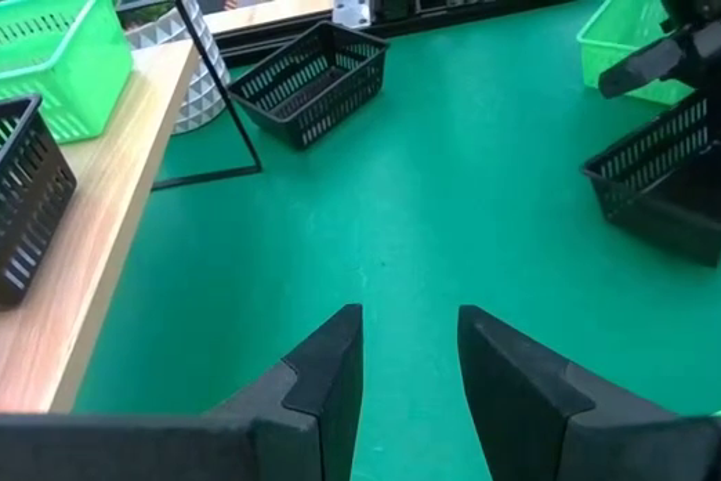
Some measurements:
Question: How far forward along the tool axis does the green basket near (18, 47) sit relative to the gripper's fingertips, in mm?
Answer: 273 millimetres

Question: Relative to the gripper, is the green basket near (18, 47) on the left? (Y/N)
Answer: Y

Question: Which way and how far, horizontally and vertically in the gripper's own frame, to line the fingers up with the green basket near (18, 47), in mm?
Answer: left by 277 millimetres and up by 87 millimetres

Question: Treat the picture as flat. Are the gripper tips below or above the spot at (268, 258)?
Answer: below

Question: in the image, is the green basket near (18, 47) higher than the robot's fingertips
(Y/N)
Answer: Y

